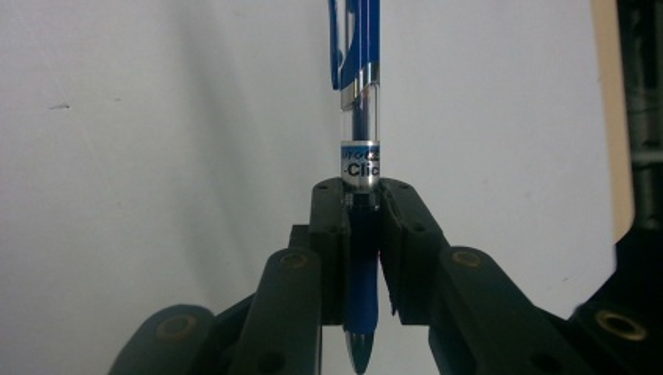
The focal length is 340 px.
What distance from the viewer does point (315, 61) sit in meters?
0.176

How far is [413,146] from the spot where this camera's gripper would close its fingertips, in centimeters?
11.2

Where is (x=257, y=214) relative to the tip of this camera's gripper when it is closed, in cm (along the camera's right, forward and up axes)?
(-4.5, 5.6, -0.7)

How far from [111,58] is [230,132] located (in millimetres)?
54

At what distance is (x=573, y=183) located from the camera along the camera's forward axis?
296 millimetres

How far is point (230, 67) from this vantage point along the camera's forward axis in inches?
6.20

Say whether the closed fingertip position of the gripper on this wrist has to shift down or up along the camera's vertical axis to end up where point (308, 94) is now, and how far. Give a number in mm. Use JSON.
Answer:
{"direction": "up", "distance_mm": 54}

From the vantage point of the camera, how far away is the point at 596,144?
1.012ft

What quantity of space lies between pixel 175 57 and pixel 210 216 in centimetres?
7.2

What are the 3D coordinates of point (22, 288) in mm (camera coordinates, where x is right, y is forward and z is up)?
(-117, 128, -39)

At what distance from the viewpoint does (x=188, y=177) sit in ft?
0.501

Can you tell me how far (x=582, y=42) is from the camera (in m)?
0.287

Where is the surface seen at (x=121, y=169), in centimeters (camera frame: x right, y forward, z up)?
(-8.7, 14.0, 0.7)

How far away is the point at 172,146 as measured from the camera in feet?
0.488

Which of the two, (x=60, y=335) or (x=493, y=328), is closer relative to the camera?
(x=493, y=328)

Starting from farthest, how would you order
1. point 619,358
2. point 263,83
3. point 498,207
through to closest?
1. point 498,207
2. point 263,83
3. point 619,358

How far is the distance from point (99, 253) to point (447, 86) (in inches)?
8.31

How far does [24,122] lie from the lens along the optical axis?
125mm

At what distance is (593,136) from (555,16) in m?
0.114

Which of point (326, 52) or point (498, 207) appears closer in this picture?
point (326, 52)

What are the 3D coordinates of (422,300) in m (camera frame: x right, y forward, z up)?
(0.021, 0.078, -0.026)

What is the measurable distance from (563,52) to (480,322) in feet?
1.007

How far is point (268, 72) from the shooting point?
0.544 ft

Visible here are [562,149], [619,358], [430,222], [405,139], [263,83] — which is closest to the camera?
[619,358]

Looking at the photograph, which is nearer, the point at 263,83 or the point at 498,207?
the point at 263,83

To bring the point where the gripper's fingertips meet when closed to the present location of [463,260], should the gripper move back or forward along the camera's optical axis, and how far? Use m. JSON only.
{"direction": "back", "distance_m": 0.043}

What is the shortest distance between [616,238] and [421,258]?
0.431m
